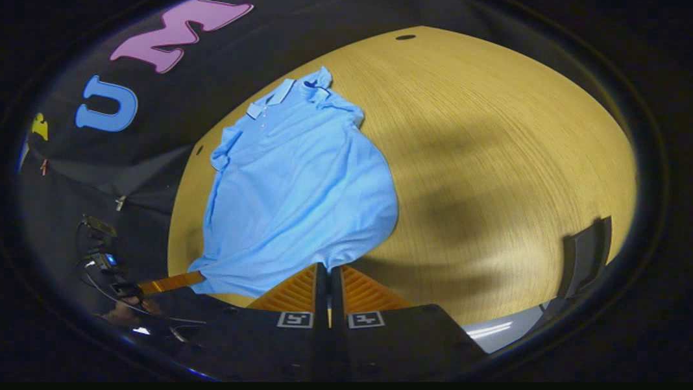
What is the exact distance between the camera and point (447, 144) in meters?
0.183

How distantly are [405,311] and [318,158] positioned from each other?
237mm

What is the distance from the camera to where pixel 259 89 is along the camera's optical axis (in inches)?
21.34

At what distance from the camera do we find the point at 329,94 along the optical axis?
0.310 metres

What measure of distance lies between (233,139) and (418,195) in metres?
0.462

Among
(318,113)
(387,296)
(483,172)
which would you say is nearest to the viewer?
(387,296)

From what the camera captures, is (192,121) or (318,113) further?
(192,121)

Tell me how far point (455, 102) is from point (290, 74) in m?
0.512

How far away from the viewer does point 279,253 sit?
231mm

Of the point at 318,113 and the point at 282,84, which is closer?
the point at 318,113

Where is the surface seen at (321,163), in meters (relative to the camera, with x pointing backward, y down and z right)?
(-0.258, -0.048, -0.033)

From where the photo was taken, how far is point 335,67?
1.202 feet

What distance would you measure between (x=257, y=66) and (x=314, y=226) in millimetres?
595

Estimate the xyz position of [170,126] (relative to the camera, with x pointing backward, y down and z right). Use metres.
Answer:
(-0.489, -0.328, -0.713)

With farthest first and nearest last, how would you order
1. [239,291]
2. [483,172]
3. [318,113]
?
[318,113]
[239,291]
[483,172]

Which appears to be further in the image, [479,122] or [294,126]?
[294,126]

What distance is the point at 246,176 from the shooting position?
33.0 cm

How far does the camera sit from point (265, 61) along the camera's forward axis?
1.395ft

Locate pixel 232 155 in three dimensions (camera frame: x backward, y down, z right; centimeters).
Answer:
(-40.8, -11.0, -27.3)

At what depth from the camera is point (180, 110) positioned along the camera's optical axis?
0.446 m

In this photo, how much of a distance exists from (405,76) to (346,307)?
1.120ft

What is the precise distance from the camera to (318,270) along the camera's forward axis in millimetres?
130

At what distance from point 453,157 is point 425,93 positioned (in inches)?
4.84
